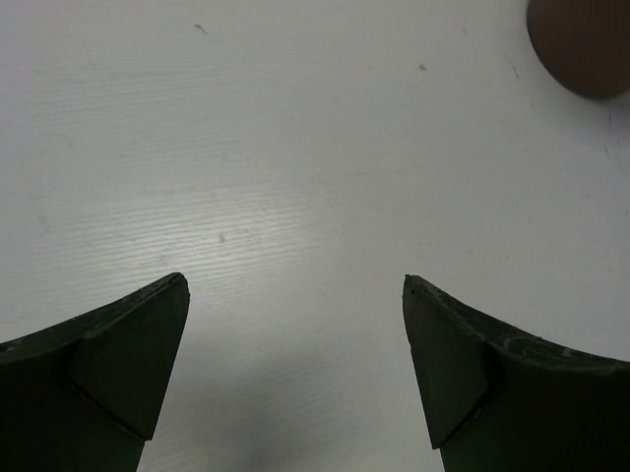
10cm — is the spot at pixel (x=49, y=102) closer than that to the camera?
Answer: no
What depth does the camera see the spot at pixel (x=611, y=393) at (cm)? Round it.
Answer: 5cm
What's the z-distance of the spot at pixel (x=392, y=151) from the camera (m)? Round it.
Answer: 0.34m
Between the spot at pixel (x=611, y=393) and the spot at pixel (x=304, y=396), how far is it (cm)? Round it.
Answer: 26cm
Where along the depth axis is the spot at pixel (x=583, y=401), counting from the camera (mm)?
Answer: 52mm
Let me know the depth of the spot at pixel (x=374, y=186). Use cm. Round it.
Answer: 33cm
